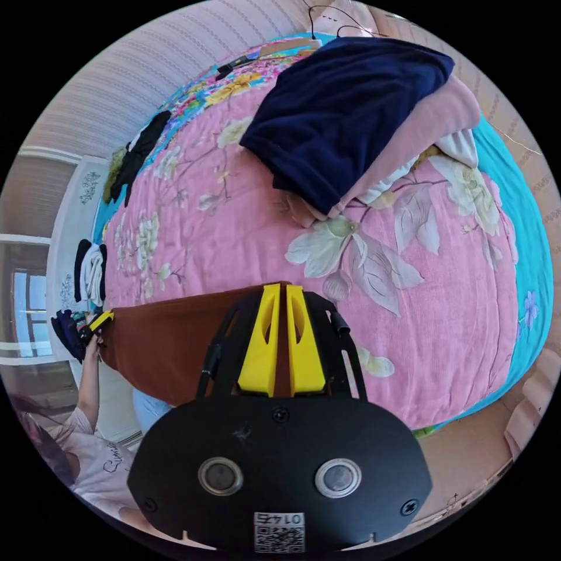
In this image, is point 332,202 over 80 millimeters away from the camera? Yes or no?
Yes
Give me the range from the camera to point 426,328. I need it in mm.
157 millimeters
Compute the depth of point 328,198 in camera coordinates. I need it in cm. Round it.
15 centimeters
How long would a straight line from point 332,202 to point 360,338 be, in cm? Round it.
17 centimeters
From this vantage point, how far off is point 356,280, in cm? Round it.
19 centimeters
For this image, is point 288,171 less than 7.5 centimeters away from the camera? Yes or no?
No
